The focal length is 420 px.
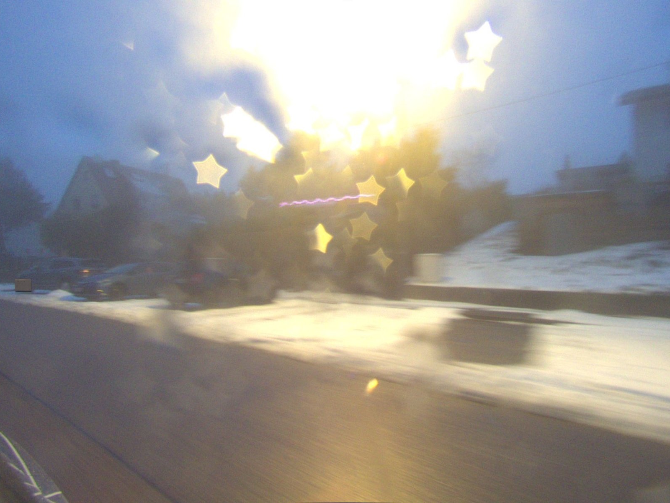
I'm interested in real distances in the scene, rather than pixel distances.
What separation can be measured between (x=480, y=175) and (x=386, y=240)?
10731 mm

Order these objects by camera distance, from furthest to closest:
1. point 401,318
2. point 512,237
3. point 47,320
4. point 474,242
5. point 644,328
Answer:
point 474,242 > point 512,237 > point 47,320 > point 401,318 > point 644,328

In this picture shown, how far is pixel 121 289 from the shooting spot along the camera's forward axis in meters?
15.6

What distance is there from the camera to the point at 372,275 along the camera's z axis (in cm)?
1376

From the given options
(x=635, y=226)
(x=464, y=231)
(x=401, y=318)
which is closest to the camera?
(x=401, y=318)

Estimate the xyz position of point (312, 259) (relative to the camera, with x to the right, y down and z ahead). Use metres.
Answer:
(-0.81, 0.27, 15.34)

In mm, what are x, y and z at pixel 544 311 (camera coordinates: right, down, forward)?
(5449, 1504, 10650)

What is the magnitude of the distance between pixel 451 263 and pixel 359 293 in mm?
3658

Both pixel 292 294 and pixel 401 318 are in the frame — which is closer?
pixel 401 318

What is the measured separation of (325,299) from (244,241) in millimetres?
5235

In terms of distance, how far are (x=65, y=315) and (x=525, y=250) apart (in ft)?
47.5

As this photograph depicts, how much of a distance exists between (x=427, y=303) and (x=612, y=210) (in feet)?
21.0

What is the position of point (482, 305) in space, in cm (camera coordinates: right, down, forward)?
(420, 148, 1173)

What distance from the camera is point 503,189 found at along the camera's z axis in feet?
77.8

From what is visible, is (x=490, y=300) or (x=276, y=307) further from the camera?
(x=276, y=307)

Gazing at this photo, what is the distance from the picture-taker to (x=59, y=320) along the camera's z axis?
1097cm

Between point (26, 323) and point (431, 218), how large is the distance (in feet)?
44.2

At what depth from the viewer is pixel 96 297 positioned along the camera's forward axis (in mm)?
14856

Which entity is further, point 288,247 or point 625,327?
point 288,247

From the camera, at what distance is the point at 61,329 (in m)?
9.43

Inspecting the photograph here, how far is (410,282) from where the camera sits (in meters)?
13.7

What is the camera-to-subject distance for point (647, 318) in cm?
907

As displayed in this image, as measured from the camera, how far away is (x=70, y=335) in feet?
28.3
